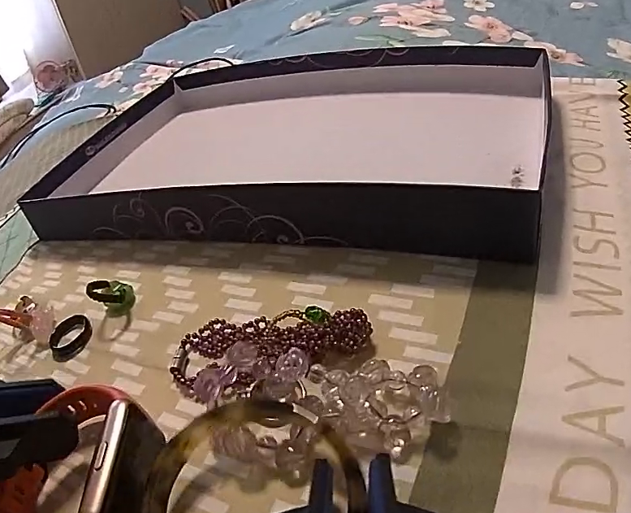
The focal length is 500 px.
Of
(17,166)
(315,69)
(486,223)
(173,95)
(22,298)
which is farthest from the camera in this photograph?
(17,166)

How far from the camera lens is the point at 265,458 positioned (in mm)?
135

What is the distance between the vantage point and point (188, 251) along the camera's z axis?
0.774ft

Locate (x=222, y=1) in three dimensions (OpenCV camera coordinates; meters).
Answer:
(-0.484, -1.341, 2.325)

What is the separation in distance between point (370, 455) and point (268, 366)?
1.78 inches

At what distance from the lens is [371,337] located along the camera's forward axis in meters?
0.164

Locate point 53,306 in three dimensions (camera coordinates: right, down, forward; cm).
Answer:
(-13.5, 2.0, 23.2)

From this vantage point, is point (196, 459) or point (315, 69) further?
point (315, 69)

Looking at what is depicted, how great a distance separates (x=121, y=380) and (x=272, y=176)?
13.9 cm

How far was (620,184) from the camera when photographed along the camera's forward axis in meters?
0.204

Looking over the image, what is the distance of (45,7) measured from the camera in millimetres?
2058

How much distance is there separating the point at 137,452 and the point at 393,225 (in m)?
0.121

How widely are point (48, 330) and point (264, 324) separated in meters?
0.117

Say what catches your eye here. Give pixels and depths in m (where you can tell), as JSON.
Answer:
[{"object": "tortoiseshell bangle", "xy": [180, 480]}, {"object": "navy box", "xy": [310, 212], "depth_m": 0.200}]

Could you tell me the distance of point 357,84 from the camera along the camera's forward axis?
0.344 metres

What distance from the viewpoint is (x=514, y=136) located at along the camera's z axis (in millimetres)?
253

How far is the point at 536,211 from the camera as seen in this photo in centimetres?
16.0

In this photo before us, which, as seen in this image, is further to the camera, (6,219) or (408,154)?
(6,219)
